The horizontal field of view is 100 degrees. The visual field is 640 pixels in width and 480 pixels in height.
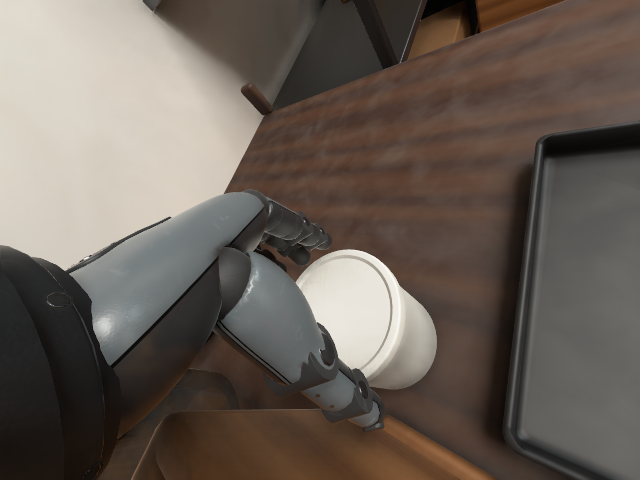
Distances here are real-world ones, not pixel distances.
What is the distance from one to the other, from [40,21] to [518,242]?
935 millimetres

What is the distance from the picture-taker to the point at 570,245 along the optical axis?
203 mm

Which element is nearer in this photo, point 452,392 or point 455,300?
point 452,392

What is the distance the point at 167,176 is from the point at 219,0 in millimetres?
586

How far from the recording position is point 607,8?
27.7 cm

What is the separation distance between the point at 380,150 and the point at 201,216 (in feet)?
1.095

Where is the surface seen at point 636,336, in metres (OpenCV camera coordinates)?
(0.196, 0.060, 0.165)

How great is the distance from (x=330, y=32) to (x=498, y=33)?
2.806 feet

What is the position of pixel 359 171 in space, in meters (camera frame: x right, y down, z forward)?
(0.057, -0.098, 0.381)

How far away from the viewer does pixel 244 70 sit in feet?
3.000

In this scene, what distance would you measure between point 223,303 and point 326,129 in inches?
18.00

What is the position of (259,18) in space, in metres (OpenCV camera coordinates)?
(-0.215, -0.786, 0.945)

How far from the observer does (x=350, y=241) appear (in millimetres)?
334

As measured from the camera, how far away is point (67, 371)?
42 millimetres

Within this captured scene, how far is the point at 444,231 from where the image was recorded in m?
0.270

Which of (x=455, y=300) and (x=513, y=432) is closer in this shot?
(x=513, y=432)

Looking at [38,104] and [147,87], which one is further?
[147,87]

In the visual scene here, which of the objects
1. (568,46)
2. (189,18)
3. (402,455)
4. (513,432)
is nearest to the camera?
(402,455)

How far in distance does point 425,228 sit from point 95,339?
0.282 meters

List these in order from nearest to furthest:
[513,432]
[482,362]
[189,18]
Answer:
[513,432] → [482,362] → [189,18]

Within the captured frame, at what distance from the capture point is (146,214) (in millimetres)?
721

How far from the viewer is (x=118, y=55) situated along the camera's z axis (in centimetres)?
65.3

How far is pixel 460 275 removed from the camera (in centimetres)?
24.3
